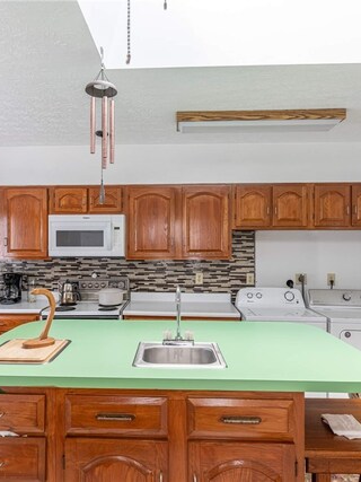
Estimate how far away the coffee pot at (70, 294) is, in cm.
346.9
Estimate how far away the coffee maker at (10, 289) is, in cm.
363.9
